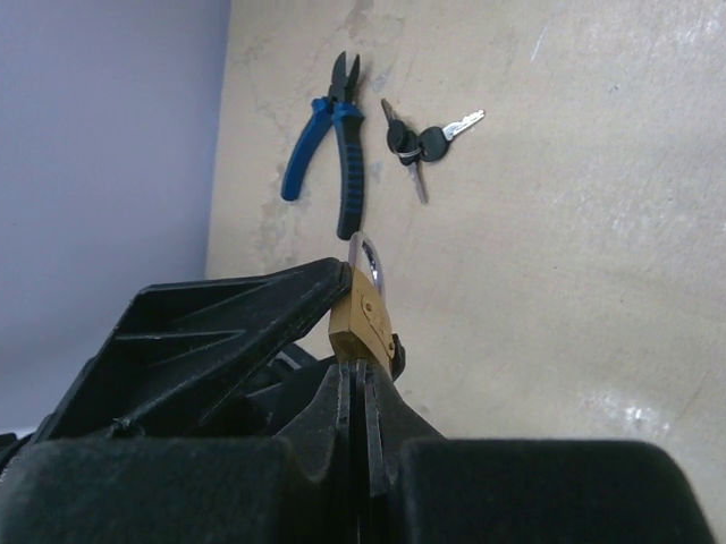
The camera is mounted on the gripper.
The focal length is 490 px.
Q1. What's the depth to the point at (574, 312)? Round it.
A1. It's about 10 inches away.

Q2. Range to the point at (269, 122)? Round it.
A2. Depth: 21 inches.

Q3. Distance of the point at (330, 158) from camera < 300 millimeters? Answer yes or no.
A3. No

